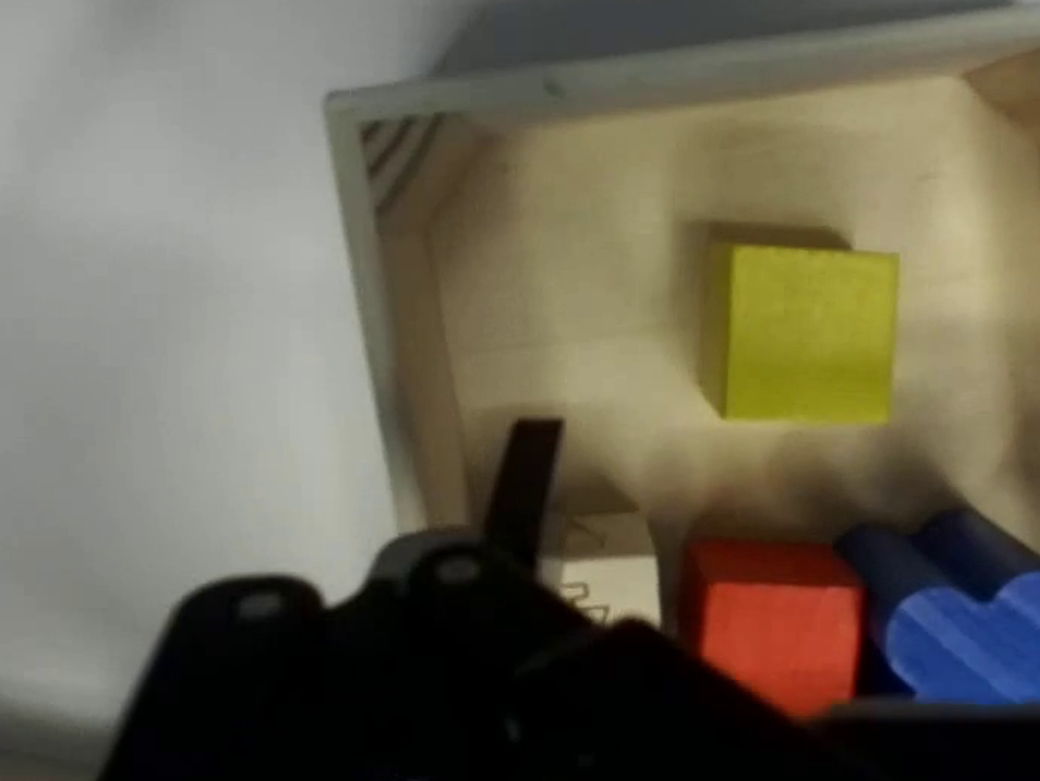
Operator: Before I do anything, I need to know how wide the cube located at 811,335 is.
(A) 1.2 inches
(B) 2.0 inches
Robot: (A)
Operator: distance camera the wooden tray located at 564,285
(A) 4.8 inches
(B) 8.5 inches
Robot: (B)
